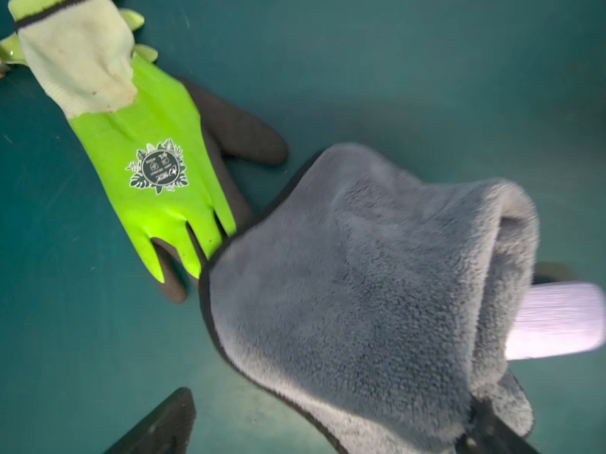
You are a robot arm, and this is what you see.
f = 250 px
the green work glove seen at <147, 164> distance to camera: 217 millimetres
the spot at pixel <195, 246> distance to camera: 221 millimetres
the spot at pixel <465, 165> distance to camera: 237 millimetres
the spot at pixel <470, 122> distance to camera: 235 millimetres
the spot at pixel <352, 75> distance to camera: 232 millimetres
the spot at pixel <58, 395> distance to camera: 259 millimetres
